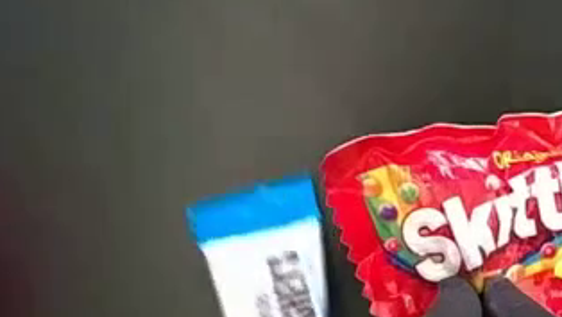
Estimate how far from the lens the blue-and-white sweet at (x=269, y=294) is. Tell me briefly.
6.1 inches or so.
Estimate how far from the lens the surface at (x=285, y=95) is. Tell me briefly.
6.7 inches or so.
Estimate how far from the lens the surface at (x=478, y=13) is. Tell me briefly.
6.3 inches or so.
